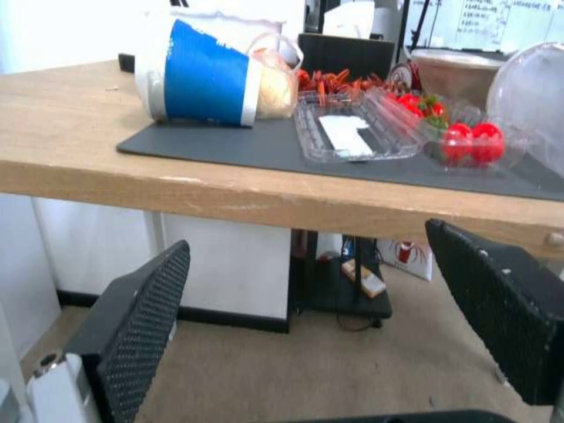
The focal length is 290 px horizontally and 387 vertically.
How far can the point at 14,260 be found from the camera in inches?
35.53

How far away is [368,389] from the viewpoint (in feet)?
3.127

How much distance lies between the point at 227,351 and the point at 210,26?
34.23 inches

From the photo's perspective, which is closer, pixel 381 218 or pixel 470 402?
pixel 381 218

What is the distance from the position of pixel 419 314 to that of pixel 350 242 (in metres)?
0.387

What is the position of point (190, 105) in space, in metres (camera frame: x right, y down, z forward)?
(-0.095, -0.087, 0.296)

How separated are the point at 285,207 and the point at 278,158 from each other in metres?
0.057

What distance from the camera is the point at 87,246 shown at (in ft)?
3.398

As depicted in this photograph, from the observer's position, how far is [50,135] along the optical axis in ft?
0.872

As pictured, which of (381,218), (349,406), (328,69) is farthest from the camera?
(349,406)

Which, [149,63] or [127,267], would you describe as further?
[127,267]

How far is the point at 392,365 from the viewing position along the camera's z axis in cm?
103.1

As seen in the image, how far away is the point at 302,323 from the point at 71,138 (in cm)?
99.7

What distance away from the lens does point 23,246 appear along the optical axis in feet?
3.053

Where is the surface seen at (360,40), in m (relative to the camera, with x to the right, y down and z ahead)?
(0.179, -0.301, 0.648)

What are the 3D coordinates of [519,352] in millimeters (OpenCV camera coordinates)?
(63, 27, 76)

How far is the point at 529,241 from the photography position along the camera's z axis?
20.6 centimetres

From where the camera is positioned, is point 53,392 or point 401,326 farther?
point 401,326

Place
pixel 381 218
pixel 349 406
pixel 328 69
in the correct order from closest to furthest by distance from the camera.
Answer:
pixel 381 218 → pixel 328 69 → pixel 349 406

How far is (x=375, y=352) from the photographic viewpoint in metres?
1.069

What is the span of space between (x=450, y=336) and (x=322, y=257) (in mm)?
562

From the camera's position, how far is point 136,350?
0.079 metres

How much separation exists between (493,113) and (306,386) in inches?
32.34
